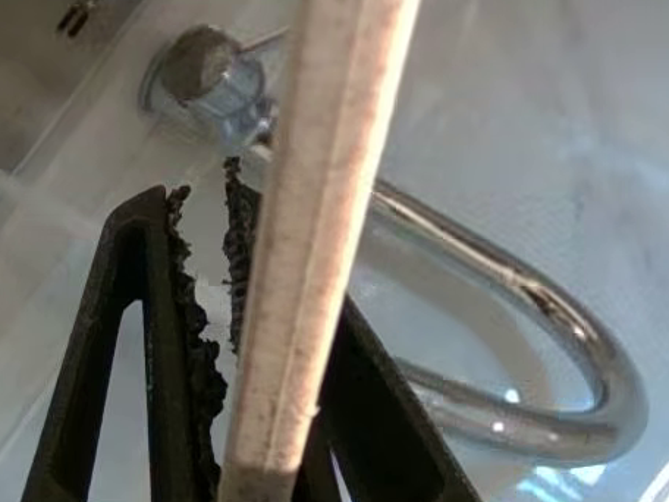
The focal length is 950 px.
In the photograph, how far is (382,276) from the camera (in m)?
0.67

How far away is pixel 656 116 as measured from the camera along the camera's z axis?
28.41 inches

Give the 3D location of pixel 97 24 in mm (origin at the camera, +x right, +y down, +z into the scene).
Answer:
(-144, -138, 561)

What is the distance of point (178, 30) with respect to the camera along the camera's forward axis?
59.3 centimetres

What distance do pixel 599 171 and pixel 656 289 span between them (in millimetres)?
89

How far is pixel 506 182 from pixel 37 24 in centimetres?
34.1

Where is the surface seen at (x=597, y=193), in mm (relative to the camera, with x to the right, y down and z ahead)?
(173, -39, 704)

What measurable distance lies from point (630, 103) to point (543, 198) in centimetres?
9.5

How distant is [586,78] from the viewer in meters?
0.73

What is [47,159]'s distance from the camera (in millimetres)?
531

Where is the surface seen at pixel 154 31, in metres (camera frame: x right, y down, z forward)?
(-0.112, -0.135, 0.576)

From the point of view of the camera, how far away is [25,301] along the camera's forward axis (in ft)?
1.92

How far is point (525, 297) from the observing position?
0.64m

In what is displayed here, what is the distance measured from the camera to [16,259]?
1.791 ft

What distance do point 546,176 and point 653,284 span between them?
99mm

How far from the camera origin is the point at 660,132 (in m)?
0.72
